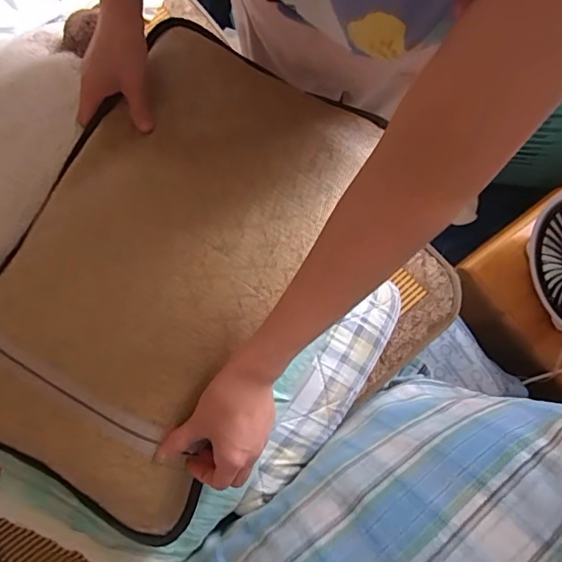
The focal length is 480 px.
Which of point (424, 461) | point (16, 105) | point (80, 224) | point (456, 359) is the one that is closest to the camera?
point (424, 461)

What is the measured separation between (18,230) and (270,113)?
27.6cm

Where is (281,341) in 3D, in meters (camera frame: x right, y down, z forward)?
(-0.001, 0.047, 0.368)

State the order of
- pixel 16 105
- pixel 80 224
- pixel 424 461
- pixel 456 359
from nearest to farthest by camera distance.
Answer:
pixel 424 461 → pixel 80 224 → pixel 16 105 → pixel 456 359

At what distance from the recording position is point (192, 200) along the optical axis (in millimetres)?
458

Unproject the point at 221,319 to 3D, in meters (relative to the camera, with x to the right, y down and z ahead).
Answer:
(-0.056, 0.036, 0.440)

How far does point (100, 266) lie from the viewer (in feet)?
1.441

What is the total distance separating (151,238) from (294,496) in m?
0.281

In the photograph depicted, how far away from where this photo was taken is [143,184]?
0.463m

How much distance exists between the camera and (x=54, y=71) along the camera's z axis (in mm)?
516

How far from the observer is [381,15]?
0.312 metres

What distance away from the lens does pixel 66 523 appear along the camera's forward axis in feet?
1.597

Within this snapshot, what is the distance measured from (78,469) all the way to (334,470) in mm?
237

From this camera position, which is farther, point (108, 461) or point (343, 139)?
point (343, 139)

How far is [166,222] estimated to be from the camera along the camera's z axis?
452 mm

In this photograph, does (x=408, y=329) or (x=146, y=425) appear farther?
(x=408, y=329)

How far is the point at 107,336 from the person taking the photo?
42.4 cm

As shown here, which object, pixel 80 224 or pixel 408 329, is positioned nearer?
pixel 80 224

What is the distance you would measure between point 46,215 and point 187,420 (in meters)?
0.240

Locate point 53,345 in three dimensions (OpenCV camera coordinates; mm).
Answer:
(-205, 59, 419)

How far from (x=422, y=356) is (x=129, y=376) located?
0.433 meters

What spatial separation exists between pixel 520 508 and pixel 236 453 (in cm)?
21.4

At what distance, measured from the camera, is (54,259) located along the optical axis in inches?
17.29
